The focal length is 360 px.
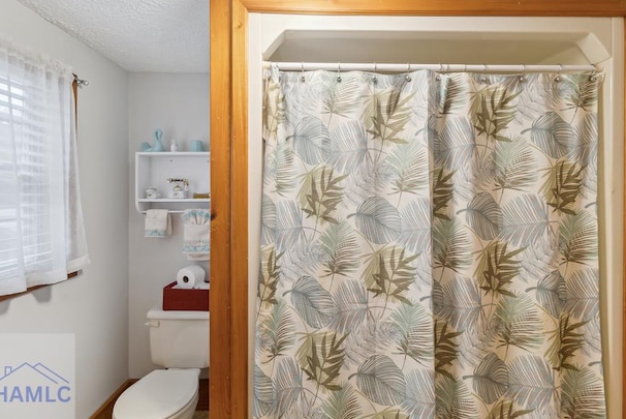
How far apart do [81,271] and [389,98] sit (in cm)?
197

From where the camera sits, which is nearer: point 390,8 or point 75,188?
point 390,8

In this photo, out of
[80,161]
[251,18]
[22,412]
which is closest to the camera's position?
[251,18]

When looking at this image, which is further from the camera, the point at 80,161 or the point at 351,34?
the point at 80,161

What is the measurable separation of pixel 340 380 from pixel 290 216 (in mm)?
677

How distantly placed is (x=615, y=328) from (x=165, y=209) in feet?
8.39

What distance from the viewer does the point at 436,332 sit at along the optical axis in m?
1.46

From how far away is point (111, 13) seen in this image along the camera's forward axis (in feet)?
5.59

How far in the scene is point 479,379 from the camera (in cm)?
142

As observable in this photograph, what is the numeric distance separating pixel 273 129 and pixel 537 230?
3.74 feet

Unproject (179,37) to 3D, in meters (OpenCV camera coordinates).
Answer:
(-0.74, -0.95, 1.95)

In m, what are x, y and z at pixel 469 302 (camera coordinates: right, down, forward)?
(0.62, 0.37, 1.42)

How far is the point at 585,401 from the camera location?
143 centimetres

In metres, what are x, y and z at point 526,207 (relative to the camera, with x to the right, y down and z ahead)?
(0.87, -0.01, 1.44)

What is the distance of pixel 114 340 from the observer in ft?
7.99

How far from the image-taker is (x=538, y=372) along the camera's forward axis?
4.61 feet

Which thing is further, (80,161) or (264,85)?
(80,161)

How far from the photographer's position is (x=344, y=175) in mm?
1426

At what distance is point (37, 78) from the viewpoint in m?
1.69

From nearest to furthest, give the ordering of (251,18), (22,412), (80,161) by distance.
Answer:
(251,18) → (22,412) → (80,161)

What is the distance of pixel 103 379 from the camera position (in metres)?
2.31

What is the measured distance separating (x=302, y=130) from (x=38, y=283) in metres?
1.44

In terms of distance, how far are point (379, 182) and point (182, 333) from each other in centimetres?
169
